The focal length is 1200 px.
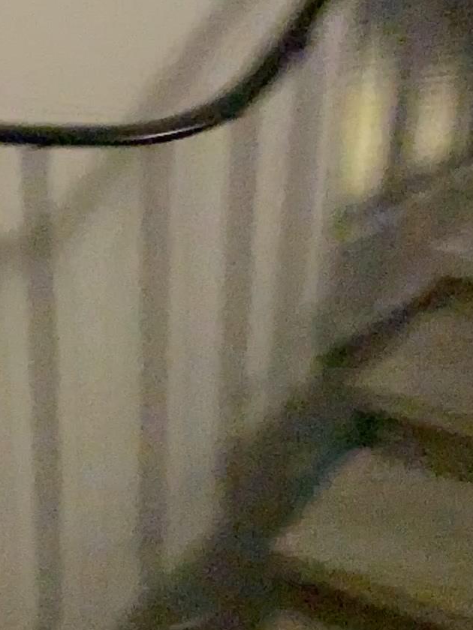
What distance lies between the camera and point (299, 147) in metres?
2.57

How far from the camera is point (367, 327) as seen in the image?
8.49 ft

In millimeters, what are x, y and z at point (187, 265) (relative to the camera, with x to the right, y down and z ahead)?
(-95, -95, 2312)

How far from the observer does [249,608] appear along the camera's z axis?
2.96m

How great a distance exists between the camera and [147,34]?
2.03 metres

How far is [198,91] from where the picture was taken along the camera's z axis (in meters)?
2.18

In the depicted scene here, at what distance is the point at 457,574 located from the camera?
1.95 meters

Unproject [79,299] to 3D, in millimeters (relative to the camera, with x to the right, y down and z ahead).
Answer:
(-270, -27, 2060)

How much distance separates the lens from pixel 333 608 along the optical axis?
2037 mm

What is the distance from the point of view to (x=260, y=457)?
2800mm

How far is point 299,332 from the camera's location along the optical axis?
9.41 ft
